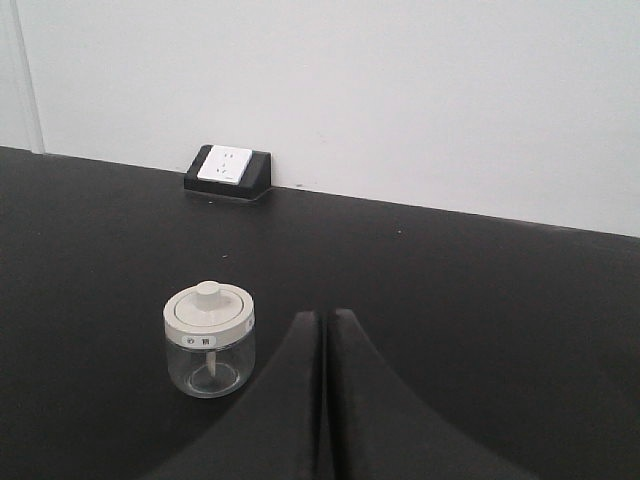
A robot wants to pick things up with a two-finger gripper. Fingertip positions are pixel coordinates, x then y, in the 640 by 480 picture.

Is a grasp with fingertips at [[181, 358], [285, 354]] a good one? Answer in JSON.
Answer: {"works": false, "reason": "finger_hits_object"}

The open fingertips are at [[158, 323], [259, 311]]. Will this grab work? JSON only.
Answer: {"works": true}

